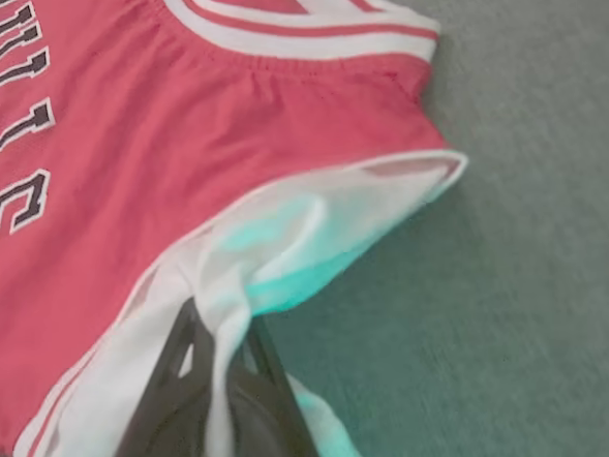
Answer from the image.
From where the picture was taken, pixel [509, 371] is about 0.15 m away.
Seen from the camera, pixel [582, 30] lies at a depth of 0.18 m.
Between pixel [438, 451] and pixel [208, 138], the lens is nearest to pixel [438, 451].
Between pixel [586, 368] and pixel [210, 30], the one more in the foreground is pixel [586, 368].
